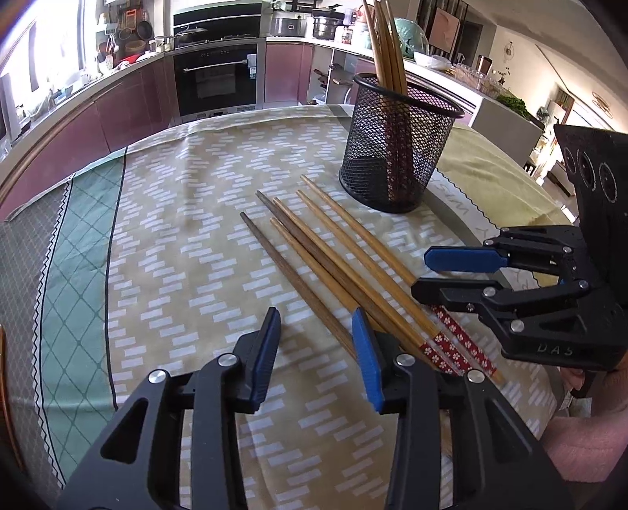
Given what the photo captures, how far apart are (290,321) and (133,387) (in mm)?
101

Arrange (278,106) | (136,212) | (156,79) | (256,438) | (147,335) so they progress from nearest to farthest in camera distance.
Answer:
1. (256,438)
2. (147,335)
3. (136,212)
4. (156,79)
5. (278,106)

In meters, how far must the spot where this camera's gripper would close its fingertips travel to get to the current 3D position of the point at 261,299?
0.032

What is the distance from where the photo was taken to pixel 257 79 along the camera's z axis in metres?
1.734

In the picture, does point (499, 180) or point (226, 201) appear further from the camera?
point (499, 180)

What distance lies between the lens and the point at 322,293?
14.0cm

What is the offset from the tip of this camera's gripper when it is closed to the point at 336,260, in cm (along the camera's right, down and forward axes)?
(1.4, -3.1, 2.4)

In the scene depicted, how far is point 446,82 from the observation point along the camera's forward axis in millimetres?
566

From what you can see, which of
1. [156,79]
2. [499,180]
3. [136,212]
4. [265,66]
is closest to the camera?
[136,212]

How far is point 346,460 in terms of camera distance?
84 millimetres

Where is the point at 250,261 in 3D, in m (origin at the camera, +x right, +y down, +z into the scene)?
(-0.041, 0.005, 0.148)

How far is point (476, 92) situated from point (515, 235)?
29.96 inches

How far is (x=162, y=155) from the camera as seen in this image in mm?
203

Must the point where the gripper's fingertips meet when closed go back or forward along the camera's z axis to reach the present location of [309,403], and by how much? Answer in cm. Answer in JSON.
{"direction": "back", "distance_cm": 2.9}

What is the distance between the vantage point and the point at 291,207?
0.597 ft

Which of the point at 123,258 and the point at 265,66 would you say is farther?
the point at 265,66

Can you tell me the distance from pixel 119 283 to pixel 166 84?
2260 millimetres

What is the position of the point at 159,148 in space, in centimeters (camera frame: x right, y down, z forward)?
(-17.1, -11.6, 20.6)

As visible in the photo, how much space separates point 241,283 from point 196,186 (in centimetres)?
10.7

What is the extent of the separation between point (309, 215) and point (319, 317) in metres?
0.081

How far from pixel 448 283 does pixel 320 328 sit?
76 mm

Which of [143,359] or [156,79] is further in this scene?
[156,79]

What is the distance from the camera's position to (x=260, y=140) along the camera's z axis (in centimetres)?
24.1

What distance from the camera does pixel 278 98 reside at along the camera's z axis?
6.458ft

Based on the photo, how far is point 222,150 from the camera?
8.75 inches

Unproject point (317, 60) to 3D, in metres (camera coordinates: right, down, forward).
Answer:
(0.014, -1.553, 1.475)

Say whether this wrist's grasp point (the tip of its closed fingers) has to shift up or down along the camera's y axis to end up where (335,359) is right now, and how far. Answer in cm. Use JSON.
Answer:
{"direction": "down", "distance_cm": 2.0}
